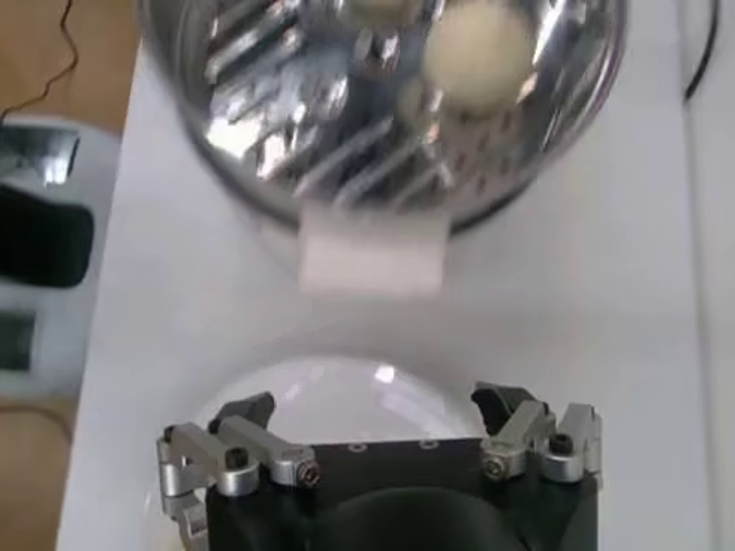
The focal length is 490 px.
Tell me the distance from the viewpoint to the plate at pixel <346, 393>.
Around 446 mm

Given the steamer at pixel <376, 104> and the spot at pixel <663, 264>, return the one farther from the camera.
The spot at pixel <663, 264>

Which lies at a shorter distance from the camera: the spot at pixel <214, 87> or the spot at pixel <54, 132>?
The spot at pixel <214, 87>

